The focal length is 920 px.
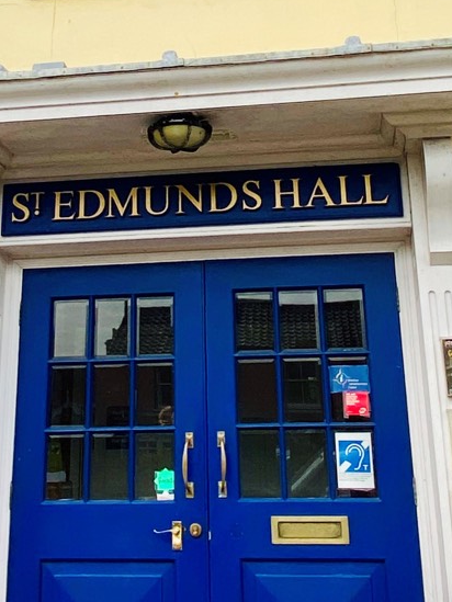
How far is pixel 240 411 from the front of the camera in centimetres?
506

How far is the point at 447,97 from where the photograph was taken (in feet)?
14.1

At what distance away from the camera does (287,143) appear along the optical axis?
16.0 ft

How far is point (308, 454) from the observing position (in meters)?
5.01

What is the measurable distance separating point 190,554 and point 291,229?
1.74 metres

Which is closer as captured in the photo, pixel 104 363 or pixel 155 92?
pixel 155 92

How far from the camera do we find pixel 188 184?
5047 millimetres

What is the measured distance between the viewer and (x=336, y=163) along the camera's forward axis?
196 inches

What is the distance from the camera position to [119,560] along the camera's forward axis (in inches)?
199

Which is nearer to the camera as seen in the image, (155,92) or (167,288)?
(155,92)

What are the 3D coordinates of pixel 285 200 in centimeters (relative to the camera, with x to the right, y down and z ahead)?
(32, -55, 497)

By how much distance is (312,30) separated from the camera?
505cm

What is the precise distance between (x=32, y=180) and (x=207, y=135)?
3.67 feet

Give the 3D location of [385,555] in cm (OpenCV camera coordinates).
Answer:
(78, 123, 489)

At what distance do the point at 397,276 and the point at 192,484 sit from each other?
1.54 m

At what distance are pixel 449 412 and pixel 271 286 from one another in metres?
1.12

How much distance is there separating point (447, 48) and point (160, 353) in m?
2.23

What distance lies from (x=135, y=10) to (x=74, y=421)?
7.75 feet

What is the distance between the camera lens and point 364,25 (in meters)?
5.03

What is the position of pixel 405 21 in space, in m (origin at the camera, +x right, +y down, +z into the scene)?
(1.01, -1.56, 5.02)
